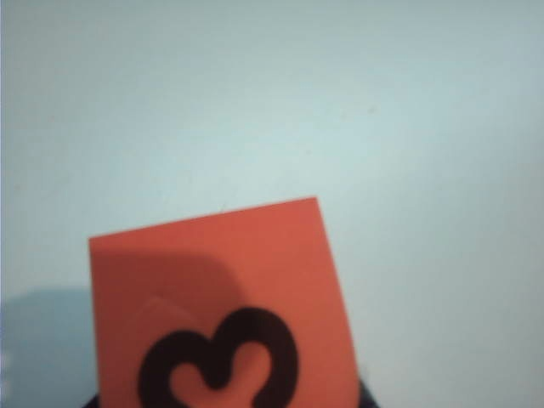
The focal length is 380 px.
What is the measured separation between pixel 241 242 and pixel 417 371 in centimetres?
17.0

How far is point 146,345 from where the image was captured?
0.075m

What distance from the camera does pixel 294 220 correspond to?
0.085 metres

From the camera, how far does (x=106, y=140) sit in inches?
9.34

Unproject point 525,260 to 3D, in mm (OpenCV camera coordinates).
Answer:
(154, 35, 243)

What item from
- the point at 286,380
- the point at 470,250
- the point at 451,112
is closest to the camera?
the point at 286,380

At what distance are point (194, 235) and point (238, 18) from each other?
0.258 metres

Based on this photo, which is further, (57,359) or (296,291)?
(57,359)

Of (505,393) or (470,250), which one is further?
(470,250)

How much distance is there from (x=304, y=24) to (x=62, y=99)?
0.181 meters

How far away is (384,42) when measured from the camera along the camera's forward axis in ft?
0.995

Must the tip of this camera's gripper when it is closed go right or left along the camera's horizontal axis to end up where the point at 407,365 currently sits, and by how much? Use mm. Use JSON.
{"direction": "right", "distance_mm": 78}

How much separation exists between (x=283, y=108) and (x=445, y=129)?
0.384 ft

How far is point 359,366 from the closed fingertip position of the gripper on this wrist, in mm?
130

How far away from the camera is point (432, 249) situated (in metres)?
0.237

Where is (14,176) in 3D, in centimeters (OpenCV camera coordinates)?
(-15.1, -1.6, 22.1)

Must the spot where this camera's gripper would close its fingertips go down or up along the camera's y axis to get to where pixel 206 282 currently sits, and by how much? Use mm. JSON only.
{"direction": "up", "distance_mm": 22}

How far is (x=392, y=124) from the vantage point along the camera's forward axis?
27.2 cm

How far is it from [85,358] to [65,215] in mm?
78

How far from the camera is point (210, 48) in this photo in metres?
0.277

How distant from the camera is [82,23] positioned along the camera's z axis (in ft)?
0.890

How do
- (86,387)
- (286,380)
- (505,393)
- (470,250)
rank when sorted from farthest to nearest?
(470,250) > (505,393) > (86,387) > (286,380)

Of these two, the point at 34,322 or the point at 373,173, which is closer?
the point at 34,322

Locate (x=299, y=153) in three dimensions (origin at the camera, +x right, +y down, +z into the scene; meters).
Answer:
(0.013, -0.034, 0.252)

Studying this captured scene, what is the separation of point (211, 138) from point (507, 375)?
0.220 meters

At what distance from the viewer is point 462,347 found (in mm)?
216

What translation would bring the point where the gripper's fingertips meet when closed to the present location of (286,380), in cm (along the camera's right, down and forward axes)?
(1.1, -0.4, -2.0)
